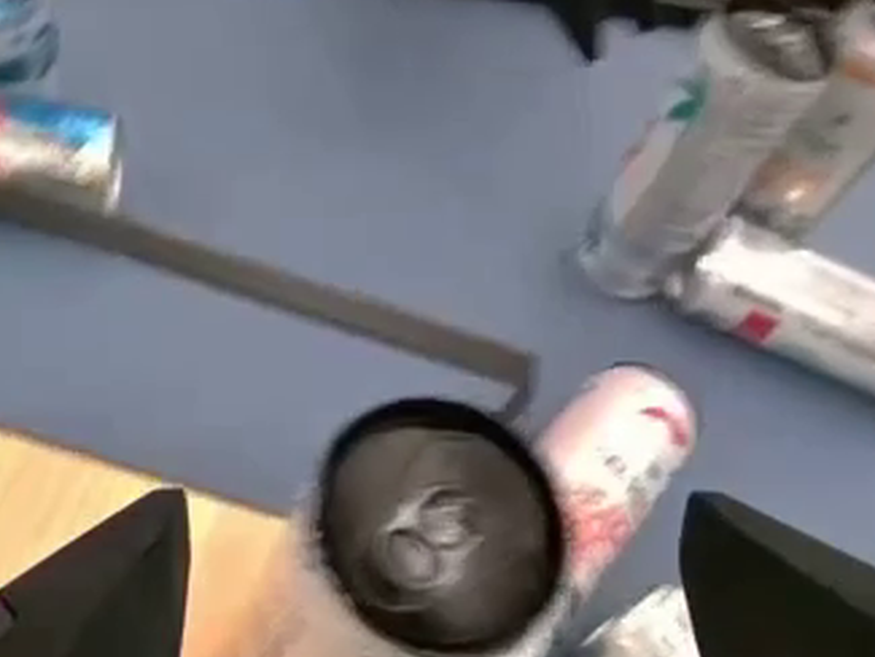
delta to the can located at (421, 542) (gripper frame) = Left 0 inches, down 1 inch, forward 2 inches.
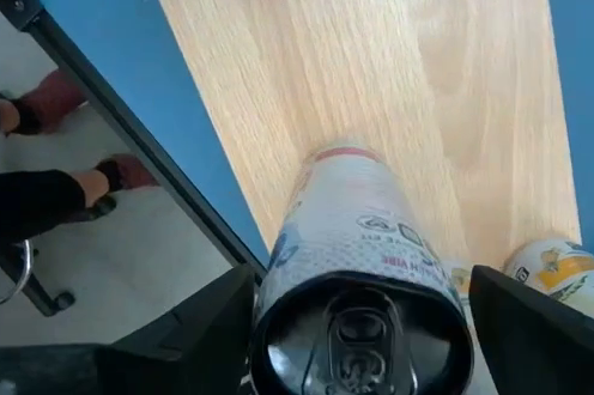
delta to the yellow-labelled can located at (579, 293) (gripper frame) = Right 5 inches, down 2 inches, forward 3 inches.
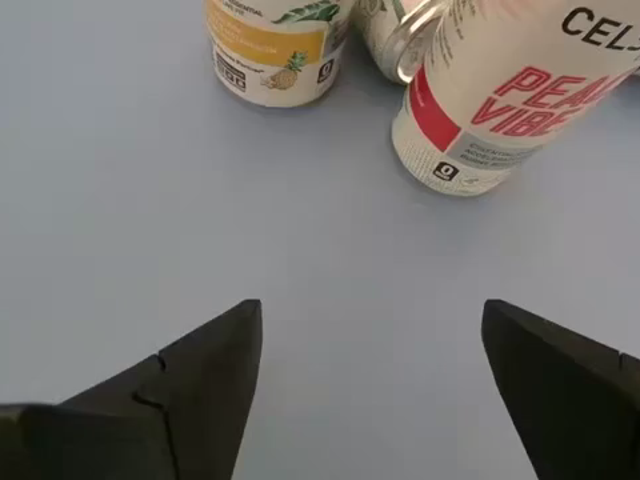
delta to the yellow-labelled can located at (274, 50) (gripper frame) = Left 1 inch, up 3 inches, forward 3 inches.
